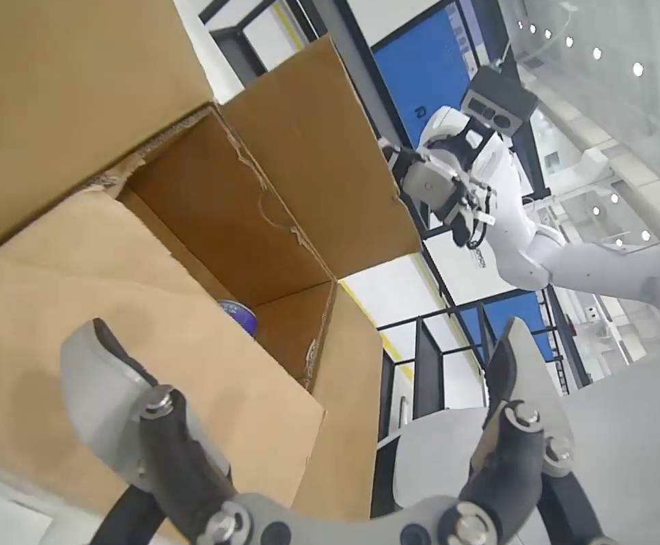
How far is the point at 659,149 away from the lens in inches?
154.20

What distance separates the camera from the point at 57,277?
0.142m

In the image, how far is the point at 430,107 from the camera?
2.825m

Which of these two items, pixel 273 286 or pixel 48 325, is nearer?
pixel 48 325

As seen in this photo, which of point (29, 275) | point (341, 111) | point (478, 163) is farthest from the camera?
point (478, 163)

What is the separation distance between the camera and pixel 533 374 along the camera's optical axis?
9.7 centimetres

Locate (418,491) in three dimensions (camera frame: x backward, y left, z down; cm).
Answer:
(-47.4, -14.0, 34.6)

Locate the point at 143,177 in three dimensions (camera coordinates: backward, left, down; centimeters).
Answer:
(-37.6, 20.5, -10.4)

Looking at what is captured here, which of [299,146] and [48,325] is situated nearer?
[48,325]

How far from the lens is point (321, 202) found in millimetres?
371

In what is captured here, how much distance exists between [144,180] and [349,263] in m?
0.250

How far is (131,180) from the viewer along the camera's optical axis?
14.93 inches

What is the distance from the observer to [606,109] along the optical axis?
180.81 inches

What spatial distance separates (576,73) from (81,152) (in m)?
6.537

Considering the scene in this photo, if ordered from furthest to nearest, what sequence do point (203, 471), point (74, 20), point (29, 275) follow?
point (74, 20) → point (29, 275) → point (203, 471)

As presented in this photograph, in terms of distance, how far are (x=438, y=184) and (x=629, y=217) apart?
17.237 feet

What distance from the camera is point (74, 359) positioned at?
81mm

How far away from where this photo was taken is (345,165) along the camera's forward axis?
34.5 cm

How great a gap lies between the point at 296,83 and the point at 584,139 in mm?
5863

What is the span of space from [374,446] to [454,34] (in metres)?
3.033

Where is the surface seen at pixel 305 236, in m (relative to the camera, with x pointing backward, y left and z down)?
(-0.395, 0.028, -0.042)

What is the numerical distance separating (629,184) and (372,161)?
17.877ft

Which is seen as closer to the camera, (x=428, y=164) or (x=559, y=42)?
(x=428, y=164)
